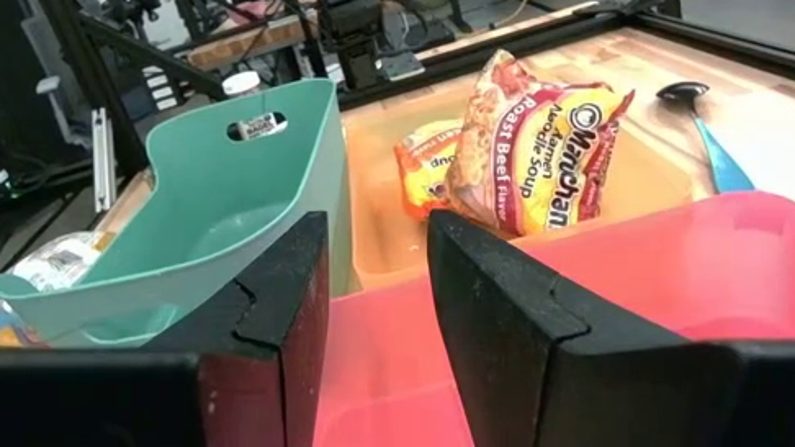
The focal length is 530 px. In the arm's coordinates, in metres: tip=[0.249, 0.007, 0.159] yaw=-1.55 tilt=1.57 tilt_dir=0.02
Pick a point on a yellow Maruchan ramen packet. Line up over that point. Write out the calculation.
Yellow Maruchan ramen packet: at (538, 136)
Spot straight below the gripper: below the picture
Gap right in the picture ~ 0.096 m
Gap up in the picture ~ 0.237 m
Picture right, in the arm's axes = (cos(yaw), sin(yaw)) = (cos(-1.55), sin(-1.55)) = (0.021, -1.000)
Picture up, in the arm's axes = (-sin(yaw), cos(yaw)) = (1.000, 0.021)
Move = gap right * picture right + gap up * picture up = 0.096 * (0.021, -1.000) + 0.237 * (1.000, 0.021) = (0.239, -0.091) m
New position = tip + move = (0.249, 0.007) + (0.239, -0.091) = (0.488, -0.084) m
Length of the move = sqrt(0.239**2 + (-0.091)**2) = 0.256 m
Lined up to begin with (within 0.02 m)? 0.256 >= 0.02, so no
